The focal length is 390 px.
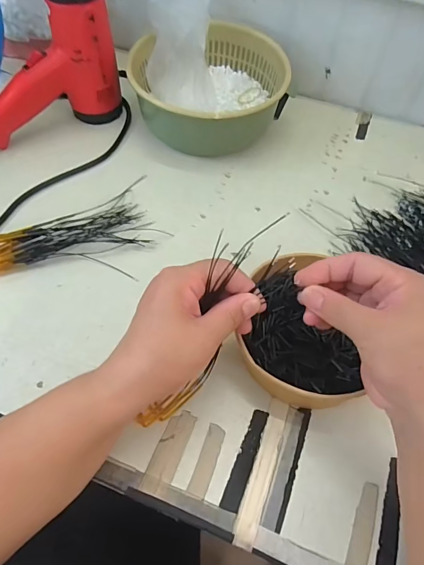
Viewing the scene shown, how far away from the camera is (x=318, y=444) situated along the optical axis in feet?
1.089

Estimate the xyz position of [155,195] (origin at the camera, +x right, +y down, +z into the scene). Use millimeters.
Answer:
(-70, -108, 480)

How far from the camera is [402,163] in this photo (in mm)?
536

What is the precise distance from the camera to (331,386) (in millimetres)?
326

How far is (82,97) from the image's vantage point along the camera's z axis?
1.693ft

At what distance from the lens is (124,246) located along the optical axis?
425 mm

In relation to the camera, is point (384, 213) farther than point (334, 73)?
No

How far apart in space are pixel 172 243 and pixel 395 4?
1.347 ft

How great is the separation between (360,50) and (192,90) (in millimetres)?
246

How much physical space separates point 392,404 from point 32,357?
11.81 inches

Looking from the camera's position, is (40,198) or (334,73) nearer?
(40,198)

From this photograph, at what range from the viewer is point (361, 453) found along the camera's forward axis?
32.9 cm

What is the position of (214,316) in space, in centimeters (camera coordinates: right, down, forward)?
(0.2, 2.4, 27.4)

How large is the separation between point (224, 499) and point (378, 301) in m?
0.192

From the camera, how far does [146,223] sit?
45.3 centimetres

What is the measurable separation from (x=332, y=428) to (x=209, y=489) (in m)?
0.118

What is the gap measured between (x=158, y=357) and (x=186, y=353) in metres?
0.019

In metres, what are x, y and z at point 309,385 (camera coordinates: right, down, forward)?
(0.082, 0.087, 0.328)

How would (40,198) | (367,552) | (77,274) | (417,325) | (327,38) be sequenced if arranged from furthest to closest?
(327,38), (40,198), (77,274), (367,552), (417,325)

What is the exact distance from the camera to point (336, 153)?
0.540 metres

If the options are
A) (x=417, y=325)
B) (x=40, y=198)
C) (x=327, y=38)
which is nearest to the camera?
(x=417, y=325)

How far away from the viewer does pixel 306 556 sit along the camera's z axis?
286 mm

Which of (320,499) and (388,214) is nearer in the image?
(320,499)
